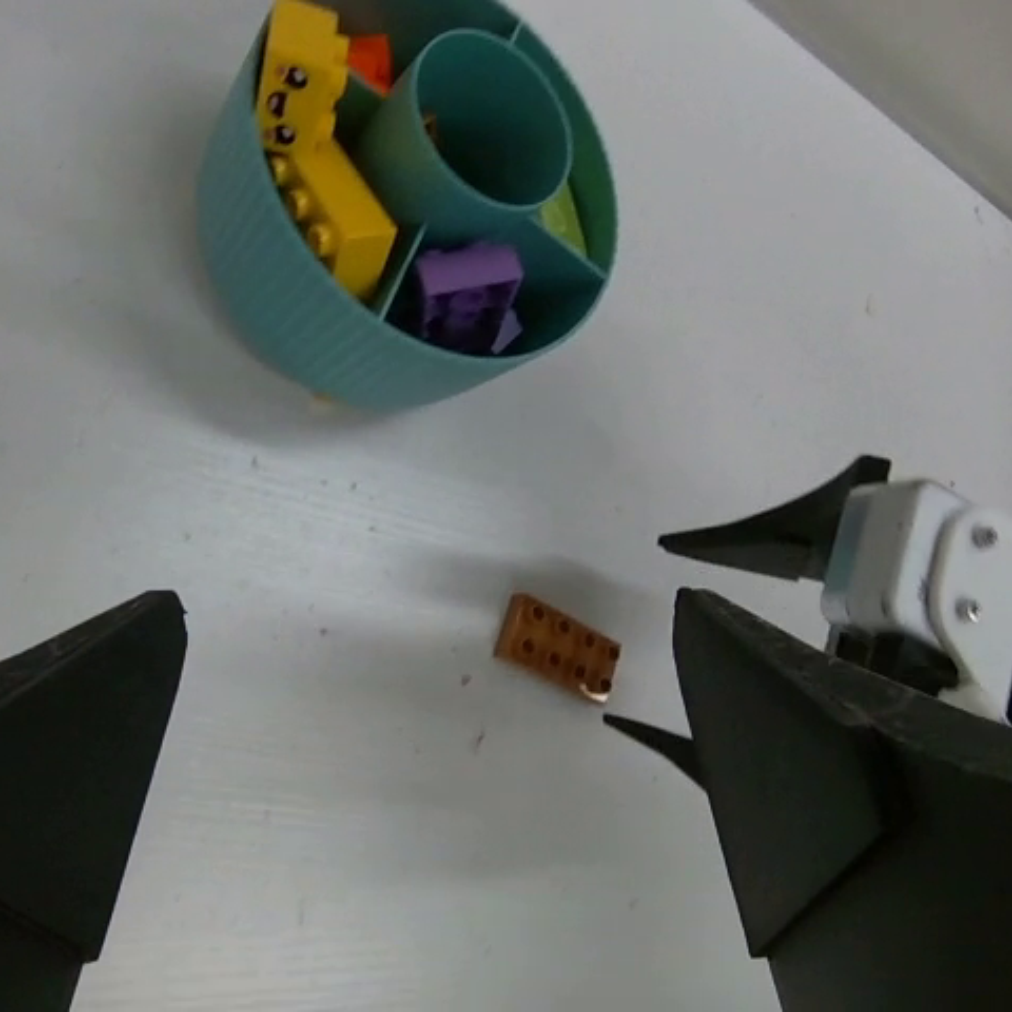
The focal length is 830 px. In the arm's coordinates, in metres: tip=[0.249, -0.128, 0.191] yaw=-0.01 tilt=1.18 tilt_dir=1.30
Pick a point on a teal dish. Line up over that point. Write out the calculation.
Teal dish: at (304, 317)
Where the gripper would land: (174, 655)
Gap right in the picture ≈ 0.019 m
Gap up in the picture ≈ 0.110 m
Picture right, in the arm's axes = (cos(yaw), sin(yaw)) = (cos(-0.01), sin(-0.01)) = (1.000, -0.010)
Picture up, in the arm's axes = (-sin(yaw), cos(yaw)) = (0.010, 1.000)
Move = gap right × picture right + gap up × picture up = 0.019 × (1.000, -0.010) + 0.110 × (0.010, 1.000) = (0.020, 0.110) m
Goal = tip + move = (0.249, -0.128) + (0.020, 0.110) = (0.269, -0.018) m
Length of the move = √(0.020² + 0.110²) = 0.112 m
Lined up before moving (within 0.02 m)? 0.112 ≥ 0.02, so no
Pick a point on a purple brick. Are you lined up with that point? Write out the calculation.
Purple brick: at (469, 285)
Where the gripper would land: (174, 655)
Gap right in the picture ≈ 0.057 m
Gap up in the picture ≈ 0.113 m
Picture right, in the arm's axes = (cos(yaw), sin(yaw)) = (cos(-0.01), sin(-0.01)) = (1.000, -0.010)
Picture up, in the arm's axes = (-sin(yaw), cos(yaw)) = (0.010, 1.000)
Move = gap right × picture right + gap up × picture up = 0.057 × (1.000, -0.010) + 0.113 × (0.010, 1.000) = (0.058, 0.112) m
Goal = tip + move = (0.249, -0.128) + (0.058, 0.112) = (0.307, -0.016) m
Length of the move = √(0.058² + 0.112²) = 0.126 m
Lined up (within 0.02 m)? 0.126 ≥ 0.02, so no
